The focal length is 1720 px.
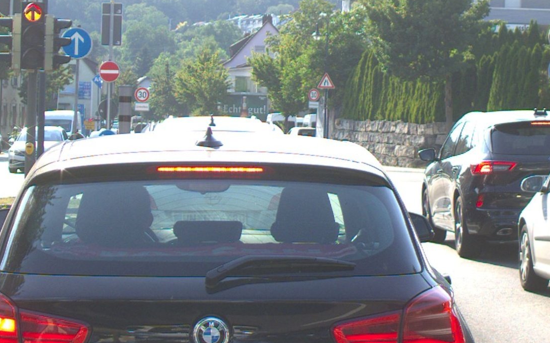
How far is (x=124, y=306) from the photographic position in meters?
4.82

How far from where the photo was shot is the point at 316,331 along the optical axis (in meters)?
4.89

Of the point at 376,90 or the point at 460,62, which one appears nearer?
the point at 460,62

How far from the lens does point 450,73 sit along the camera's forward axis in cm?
6165

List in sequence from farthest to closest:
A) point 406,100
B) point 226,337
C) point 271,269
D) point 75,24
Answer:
1. point 406,100
2. point 75,24
3. point 271,269
4. point 226,337

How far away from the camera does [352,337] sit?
4.94 m

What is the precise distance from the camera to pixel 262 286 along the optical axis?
4.92 meters

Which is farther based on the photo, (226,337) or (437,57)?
(437,57)

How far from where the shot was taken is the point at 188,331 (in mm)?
4881

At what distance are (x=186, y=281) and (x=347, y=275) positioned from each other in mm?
524

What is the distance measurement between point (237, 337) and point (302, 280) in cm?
25

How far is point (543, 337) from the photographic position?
1228 cm

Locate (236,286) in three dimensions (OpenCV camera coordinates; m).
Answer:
(-0.11, 0.33, 4.94)

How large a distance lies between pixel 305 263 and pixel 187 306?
0.66 m

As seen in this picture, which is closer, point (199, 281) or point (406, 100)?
point (199, 281)

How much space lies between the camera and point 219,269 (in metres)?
5.36

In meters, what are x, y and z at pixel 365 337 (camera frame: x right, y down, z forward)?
(0.26, 0.47, 4.90)

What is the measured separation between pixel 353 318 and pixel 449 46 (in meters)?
57.4

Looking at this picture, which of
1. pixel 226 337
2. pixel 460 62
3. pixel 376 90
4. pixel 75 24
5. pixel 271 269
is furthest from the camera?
pixel 376 90

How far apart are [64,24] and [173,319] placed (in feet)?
79.5

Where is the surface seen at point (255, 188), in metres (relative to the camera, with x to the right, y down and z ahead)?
(-0.06, 0.05, 5.35)

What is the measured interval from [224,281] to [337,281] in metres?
0.37

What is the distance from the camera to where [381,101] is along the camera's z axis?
7830 cm
